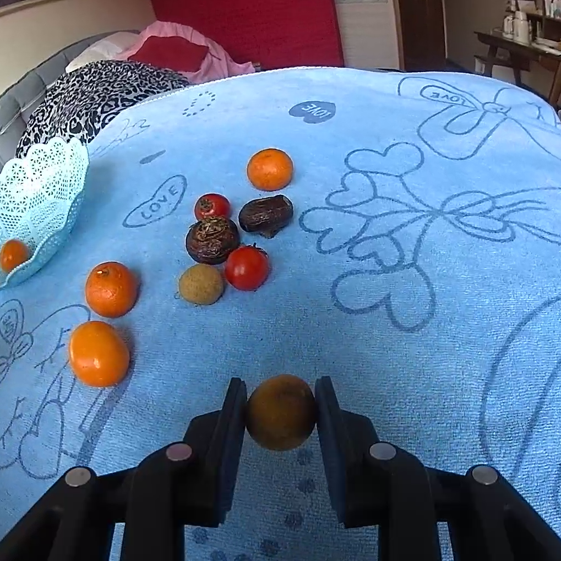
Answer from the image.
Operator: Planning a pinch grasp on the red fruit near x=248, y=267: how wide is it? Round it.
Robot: 3 centimeters
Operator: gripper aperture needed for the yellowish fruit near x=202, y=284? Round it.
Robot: 3 centimeters
